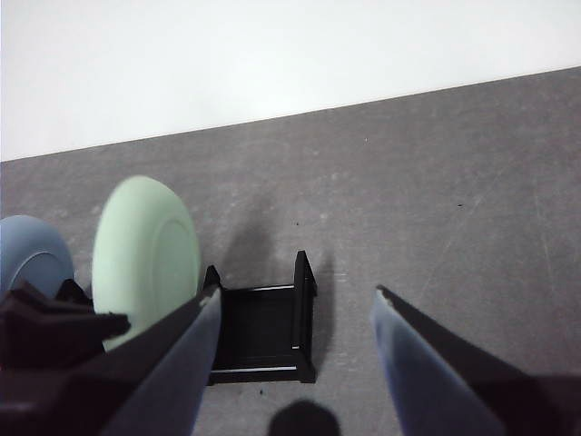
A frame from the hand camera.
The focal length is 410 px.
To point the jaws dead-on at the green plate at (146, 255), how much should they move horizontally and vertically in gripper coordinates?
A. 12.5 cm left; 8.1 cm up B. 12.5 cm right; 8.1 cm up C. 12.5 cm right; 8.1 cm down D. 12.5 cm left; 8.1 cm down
D.

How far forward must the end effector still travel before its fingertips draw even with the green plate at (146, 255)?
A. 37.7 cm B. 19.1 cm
B.

